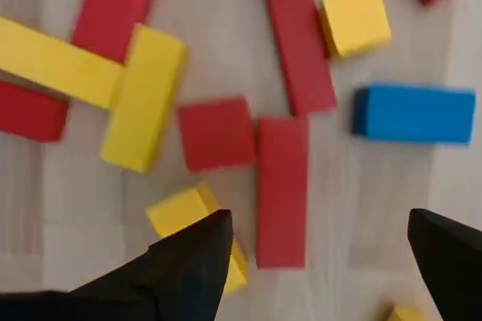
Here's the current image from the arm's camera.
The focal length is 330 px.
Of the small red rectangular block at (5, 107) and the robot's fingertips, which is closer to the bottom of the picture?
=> the robot's fingertips
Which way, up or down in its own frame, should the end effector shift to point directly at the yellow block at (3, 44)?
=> up
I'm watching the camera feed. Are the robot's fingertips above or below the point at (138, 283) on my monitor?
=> above
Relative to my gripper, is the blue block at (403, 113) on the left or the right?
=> right
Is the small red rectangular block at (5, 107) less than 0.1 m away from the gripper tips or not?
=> no
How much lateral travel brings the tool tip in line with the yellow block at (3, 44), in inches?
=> left by 6.2 in
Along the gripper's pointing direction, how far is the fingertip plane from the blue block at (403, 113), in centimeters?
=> 8.2 cm
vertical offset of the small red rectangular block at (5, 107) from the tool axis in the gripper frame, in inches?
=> up by 0.9 in
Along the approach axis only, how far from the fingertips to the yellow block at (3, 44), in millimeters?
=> 83 mm
